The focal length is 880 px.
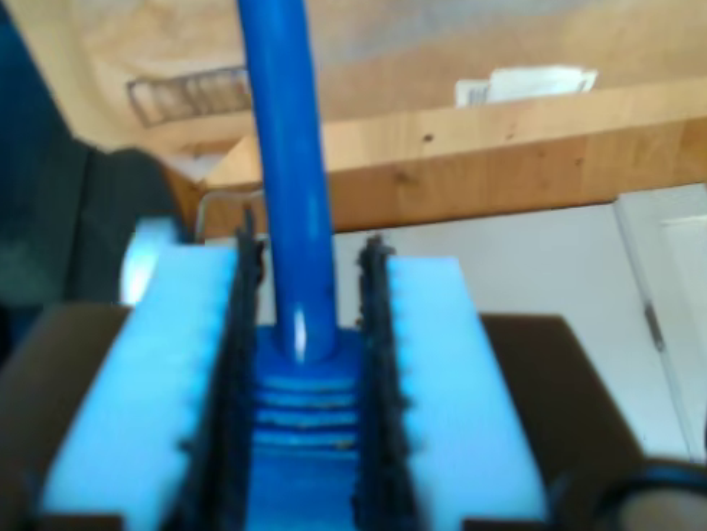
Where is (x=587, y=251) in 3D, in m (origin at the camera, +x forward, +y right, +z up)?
(2.103, 0.555, 0.032)

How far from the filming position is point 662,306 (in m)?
1.982

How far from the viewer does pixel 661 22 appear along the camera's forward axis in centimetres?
44.7

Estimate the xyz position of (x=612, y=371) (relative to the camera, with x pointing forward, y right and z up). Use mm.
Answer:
(1909, 556, -228)

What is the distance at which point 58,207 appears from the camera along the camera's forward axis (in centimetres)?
112.6

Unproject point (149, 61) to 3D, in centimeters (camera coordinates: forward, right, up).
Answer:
(46.6, -10.8, 10.8)

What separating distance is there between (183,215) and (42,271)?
107.4 centimetres

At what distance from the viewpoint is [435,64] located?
1.541ft

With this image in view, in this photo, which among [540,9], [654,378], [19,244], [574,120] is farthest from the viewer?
[654,378]

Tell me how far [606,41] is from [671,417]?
1527 millimetres

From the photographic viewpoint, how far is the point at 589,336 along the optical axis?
1.969 m

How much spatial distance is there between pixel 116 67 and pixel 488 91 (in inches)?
8.10

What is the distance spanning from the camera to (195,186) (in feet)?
6.861

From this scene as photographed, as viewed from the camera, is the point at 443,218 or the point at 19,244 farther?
the point at 443,218

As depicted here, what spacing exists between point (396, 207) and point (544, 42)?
1736 mm

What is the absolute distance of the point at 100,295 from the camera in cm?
126.0

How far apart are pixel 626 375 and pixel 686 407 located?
0.430ft

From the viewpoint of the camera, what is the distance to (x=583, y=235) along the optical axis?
2129 millimetres

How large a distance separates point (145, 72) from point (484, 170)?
5.539 ft

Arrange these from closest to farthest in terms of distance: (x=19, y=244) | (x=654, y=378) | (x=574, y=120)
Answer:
(x=574, y=120)
(x=19, y=244)
(x=654, y=378)

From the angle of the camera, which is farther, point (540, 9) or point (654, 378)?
point (654, 378)

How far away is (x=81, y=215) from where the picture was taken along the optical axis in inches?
48.05
